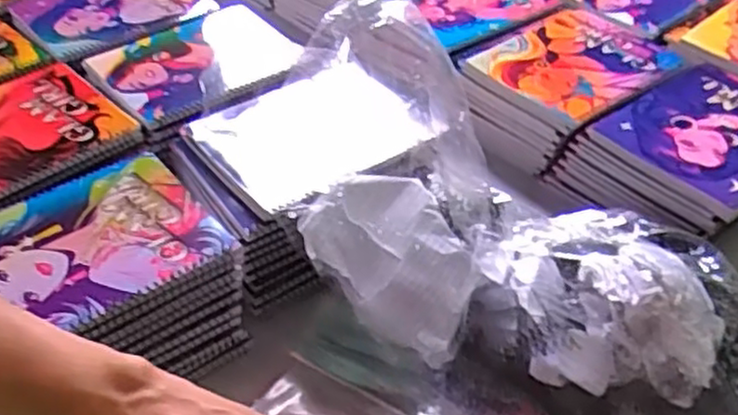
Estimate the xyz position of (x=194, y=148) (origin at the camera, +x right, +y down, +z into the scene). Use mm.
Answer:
(-160, -54, 645)

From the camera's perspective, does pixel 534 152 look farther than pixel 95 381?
Yes

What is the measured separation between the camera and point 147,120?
0.654 metres

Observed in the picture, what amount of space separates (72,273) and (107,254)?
30 millimetres

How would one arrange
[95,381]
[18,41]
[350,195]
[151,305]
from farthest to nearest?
[18,41]
[350,195]
[151,305]
[95,381]

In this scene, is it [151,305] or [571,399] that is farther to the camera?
[571,399]

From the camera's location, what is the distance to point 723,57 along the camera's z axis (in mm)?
812

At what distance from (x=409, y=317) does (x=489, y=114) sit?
303 mm

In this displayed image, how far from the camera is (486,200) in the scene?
0.617 metres

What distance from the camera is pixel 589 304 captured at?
580mm

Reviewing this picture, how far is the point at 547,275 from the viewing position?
58.9 centimetres

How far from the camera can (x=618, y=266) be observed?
568mm

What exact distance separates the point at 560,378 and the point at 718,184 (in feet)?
0.803

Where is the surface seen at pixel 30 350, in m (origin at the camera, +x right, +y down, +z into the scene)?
(-0.156, 0.066, 0.321)

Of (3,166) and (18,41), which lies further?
(18,41)

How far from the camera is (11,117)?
2.067 feet

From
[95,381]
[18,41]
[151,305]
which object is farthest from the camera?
[18,41]

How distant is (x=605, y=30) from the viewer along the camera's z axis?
2.775 ft

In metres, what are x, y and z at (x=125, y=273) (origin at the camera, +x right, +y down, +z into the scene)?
(-0.180, 0.048, 0.518)

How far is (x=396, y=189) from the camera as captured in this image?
58.9 cm

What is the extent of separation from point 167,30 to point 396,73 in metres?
0.362

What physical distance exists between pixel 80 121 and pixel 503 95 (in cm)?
42.6

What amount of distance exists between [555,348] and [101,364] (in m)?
0.340
